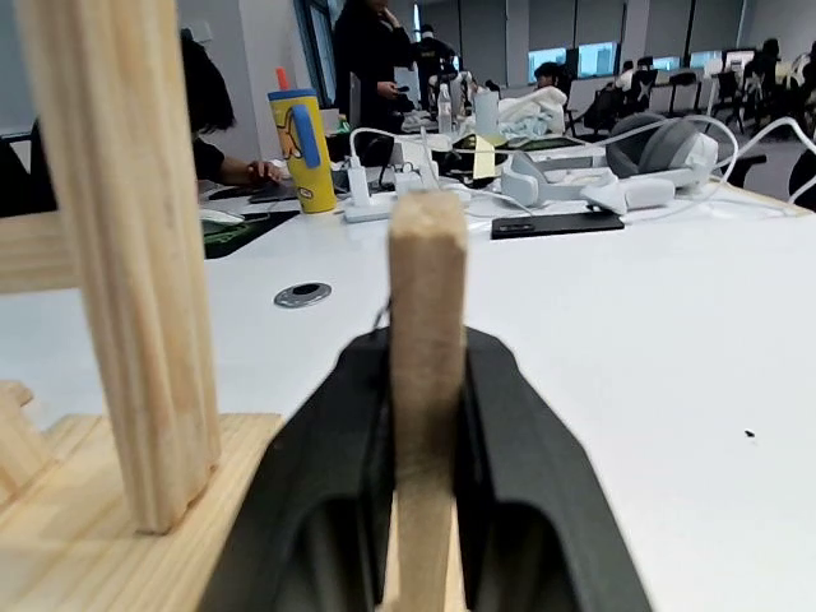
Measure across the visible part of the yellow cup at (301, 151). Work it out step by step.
Actual size ≈ 8.0 cm
Edges: (284, 156), (327, 145)
Size in the image = √((327 - 284)² + (156 - 145)²) = 44 px
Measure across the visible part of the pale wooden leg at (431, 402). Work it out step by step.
Actual size ≈ 1.1 cm
Edges: (394, 402), (458, 402)
Size in the image = 458 - 394 = 64 px
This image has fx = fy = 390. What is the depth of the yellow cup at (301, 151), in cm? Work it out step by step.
Depth = focal length · actual size / size in the image = 390 · 8.0 / 44 = 70.9 cm
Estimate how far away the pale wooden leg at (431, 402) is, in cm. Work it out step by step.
Depth = focal length · actual size / size in the image = 390 · 1.1 / 64 = 6.7 cm
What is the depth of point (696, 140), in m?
0.539
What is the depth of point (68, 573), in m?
0.138
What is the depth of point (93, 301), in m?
0.110
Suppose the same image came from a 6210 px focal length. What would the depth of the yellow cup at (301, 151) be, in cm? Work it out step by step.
Depth = focal length · actual size / size in the image = 6210 · 8.0 / 44 = 1129.1 cm
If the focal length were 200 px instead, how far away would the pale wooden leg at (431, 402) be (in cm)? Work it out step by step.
Depth = focal length · actual size / size in the image = 200 · 1.1 / 64 = 3.4 cm
